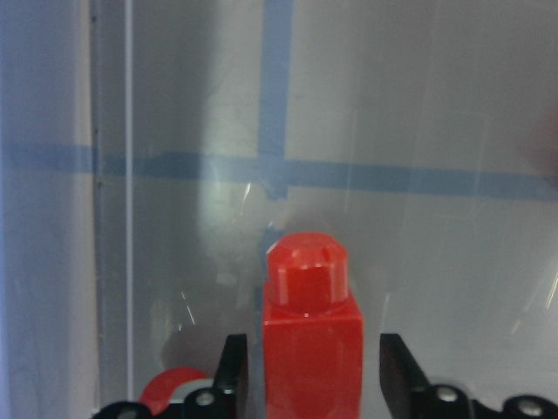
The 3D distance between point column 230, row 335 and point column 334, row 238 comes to 54 millimeters.
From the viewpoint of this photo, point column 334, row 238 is 148 millimeters away.
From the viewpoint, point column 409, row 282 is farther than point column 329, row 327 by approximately 40 millimeters.
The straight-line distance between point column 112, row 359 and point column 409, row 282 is 122 millimeters.
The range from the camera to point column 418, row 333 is 165 millimeters.
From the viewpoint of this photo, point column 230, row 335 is 154 millimeters away.
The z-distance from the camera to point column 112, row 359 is 162 millimeters.
